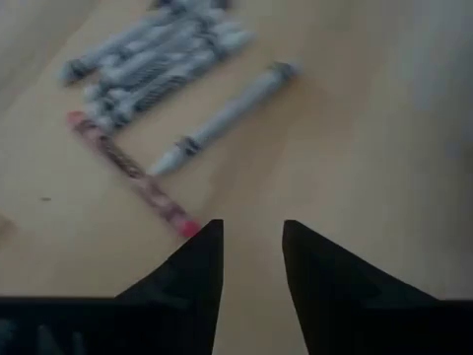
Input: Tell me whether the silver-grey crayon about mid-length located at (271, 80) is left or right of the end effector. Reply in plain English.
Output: To center on the silver-grey crayon about mid-length located at (271, 80), the arm must translate right.
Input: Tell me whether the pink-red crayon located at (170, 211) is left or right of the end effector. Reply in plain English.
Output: To center on the pink-red crayon located at (170, 211), the arm must translate left.
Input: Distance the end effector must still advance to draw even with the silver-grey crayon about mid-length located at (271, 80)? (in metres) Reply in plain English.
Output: The remaining forward travel before the fingers are even with the silver-grey crayon about mid-length located at (271, 80) is 0.079 metres.
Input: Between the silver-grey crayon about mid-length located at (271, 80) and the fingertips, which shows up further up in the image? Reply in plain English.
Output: The silver-grey crayon about mid-length located at (271, 80) is further up in the image.
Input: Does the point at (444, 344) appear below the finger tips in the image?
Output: Yes.
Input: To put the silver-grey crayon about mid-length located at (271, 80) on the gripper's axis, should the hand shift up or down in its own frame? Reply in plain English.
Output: In the end effector's frame, the vertical direction toward the silver-grey crayon about mid-length located at (271, 80) is up.
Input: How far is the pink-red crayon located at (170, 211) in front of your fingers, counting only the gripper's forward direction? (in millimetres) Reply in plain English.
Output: The axial distance from the jaws to the pink-red crayon located at (170, 211) is 41 millimetres.
